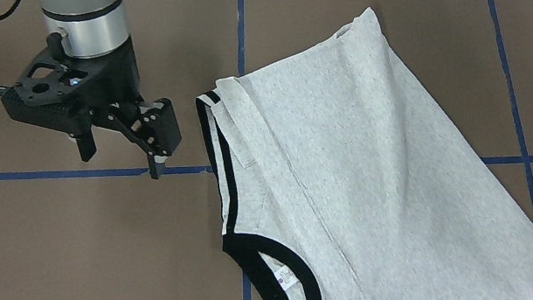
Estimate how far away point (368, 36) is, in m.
0.879
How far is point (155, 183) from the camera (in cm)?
81.8
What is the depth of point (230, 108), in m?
0.848
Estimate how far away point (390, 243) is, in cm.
78.7
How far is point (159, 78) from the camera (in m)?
0.885
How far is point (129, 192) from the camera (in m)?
0.813
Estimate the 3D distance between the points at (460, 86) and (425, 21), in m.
0.120
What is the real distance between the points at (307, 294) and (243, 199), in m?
0.146
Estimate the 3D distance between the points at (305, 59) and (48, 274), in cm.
45.0
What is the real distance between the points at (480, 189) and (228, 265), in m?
0.351
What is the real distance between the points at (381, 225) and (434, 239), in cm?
7.1
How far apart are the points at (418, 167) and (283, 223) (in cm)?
20.5
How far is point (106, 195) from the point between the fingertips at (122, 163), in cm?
13.0
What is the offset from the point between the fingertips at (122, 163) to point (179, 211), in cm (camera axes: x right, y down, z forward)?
4.9, 7.7, 10.2
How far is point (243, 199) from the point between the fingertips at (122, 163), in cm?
17.9
